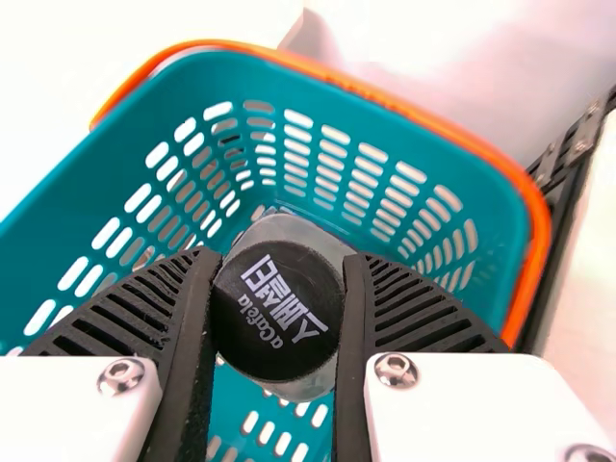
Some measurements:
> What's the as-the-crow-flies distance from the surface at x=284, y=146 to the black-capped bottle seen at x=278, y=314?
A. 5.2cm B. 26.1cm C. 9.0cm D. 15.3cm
B. 26.1cm
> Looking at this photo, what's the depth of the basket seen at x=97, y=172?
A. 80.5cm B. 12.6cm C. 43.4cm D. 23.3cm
D. 23.3cm
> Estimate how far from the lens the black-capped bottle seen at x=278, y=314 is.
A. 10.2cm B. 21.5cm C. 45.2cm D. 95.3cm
A. 10.2cm
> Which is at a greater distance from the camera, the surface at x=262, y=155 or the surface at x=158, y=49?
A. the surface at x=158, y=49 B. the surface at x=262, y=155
A. the surface at x=158, y=49
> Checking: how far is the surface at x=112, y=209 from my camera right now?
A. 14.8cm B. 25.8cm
B. 25.8cm
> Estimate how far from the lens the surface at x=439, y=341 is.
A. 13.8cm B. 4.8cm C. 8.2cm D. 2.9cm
C. 8.2cm
